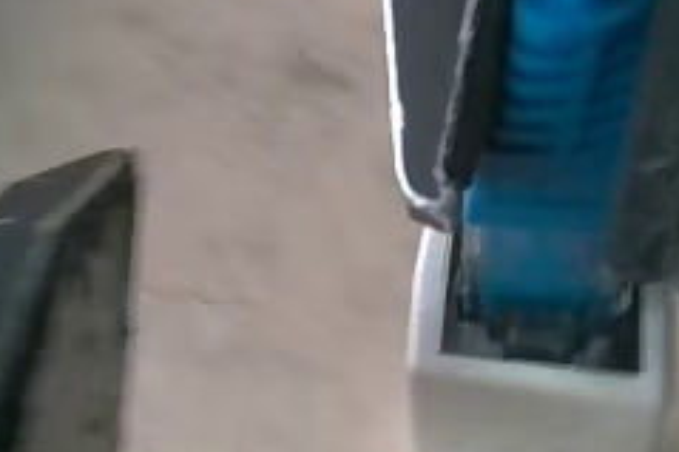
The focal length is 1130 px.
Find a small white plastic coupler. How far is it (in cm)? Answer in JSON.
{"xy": [532, 439], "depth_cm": 9.1}
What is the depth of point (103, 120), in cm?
14.5
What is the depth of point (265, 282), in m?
0.13
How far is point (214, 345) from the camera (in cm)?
12.4
